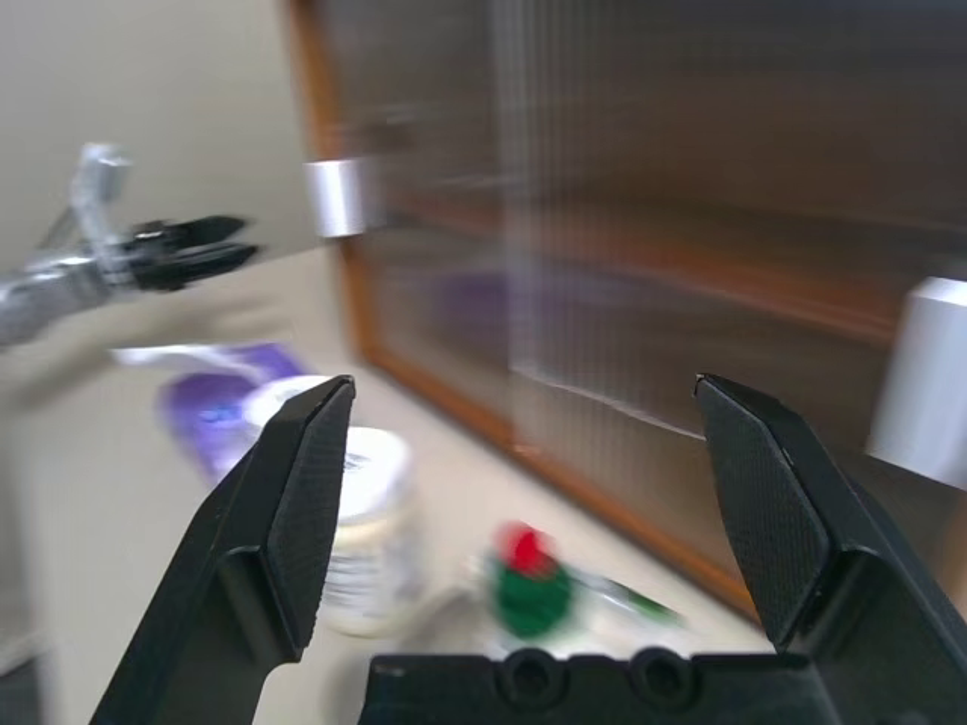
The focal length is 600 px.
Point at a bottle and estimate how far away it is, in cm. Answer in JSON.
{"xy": [363, 527], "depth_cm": 25.2}
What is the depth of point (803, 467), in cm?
7.7
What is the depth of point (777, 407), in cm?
9.0
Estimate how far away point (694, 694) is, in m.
0.061
